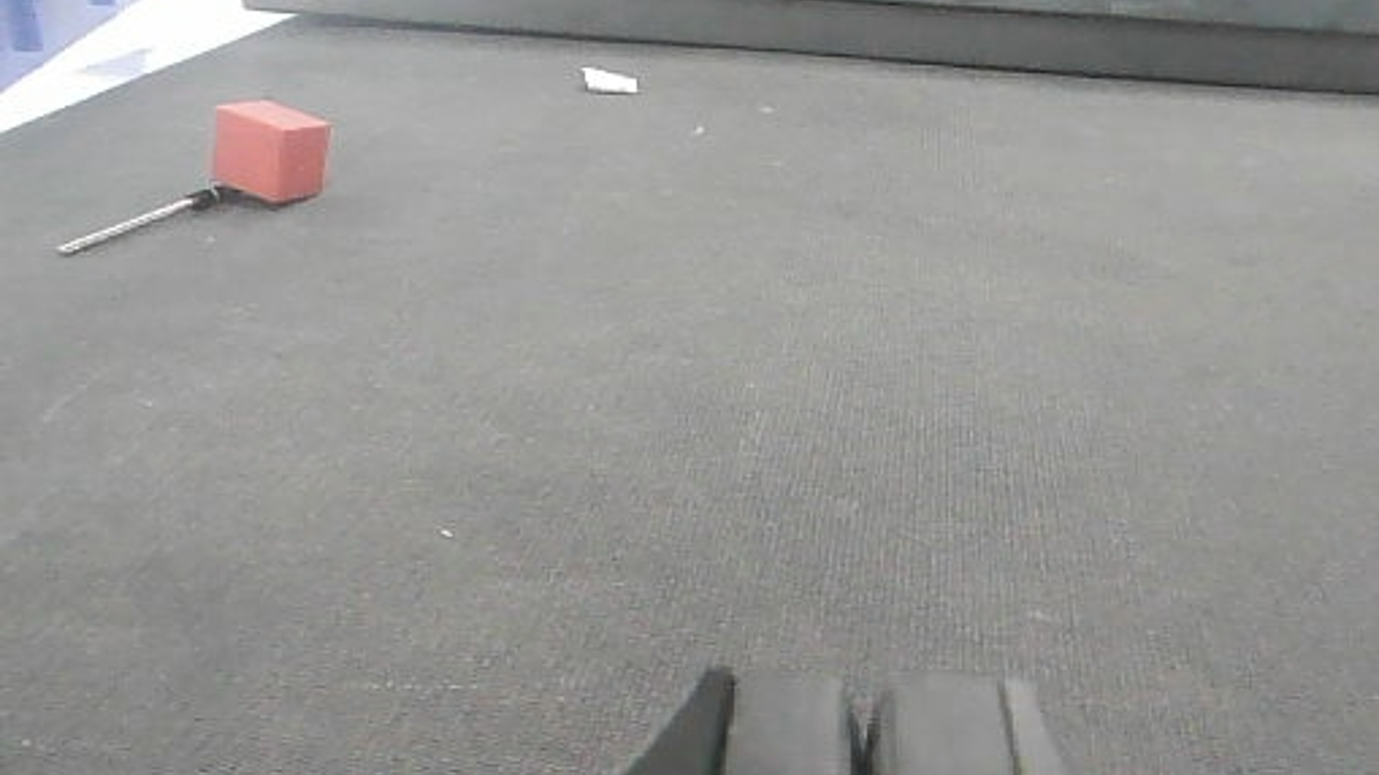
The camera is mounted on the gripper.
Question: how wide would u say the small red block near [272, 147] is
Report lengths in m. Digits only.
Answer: 0.048

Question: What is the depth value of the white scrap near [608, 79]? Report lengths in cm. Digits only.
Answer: 87.4

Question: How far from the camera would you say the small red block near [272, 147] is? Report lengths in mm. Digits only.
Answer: 582

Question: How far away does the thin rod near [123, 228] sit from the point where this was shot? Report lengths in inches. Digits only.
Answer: 21.8

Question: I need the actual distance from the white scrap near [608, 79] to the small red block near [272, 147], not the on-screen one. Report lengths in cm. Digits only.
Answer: 32.8

